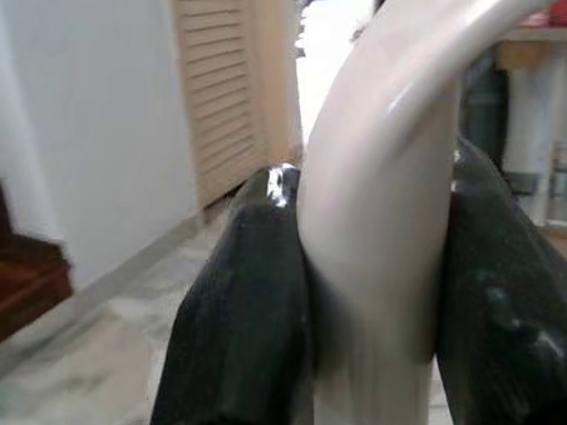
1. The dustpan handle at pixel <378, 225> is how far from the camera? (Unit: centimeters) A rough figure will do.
Approximately 6 cm
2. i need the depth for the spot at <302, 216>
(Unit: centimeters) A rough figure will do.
Approximately 7 cm
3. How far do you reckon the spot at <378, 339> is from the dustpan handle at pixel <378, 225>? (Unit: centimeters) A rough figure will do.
Approximately 2 cm
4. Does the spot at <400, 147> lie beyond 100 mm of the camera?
No
